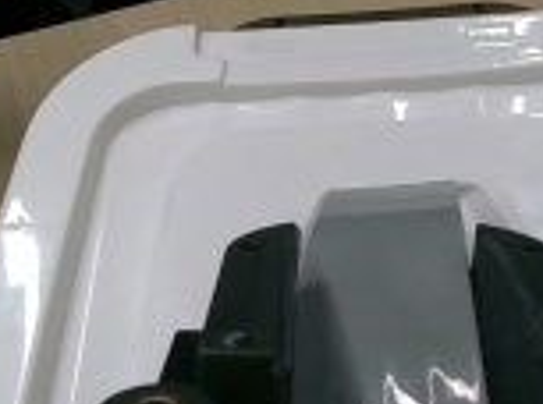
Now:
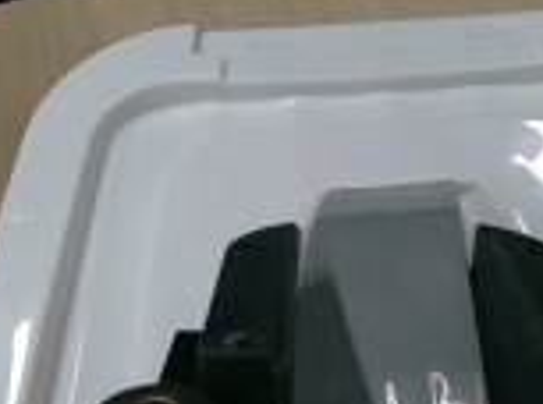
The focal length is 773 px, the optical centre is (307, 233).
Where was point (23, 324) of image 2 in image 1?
moved
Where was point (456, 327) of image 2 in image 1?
moved
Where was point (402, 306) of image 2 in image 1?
moved
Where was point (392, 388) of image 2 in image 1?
moved
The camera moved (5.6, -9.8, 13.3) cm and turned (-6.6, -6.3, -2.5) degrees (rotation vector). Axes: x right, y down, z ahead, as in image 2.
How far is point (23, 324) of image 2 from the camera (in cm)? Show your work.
Same point in image 1: it moved, so can't triangulate
Depth ≈ 13.9 cm
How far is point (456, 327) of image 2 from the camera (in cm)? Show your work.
Same point in image 1: it moved, so can't triangulate
Depth ≈ 9.0 cm
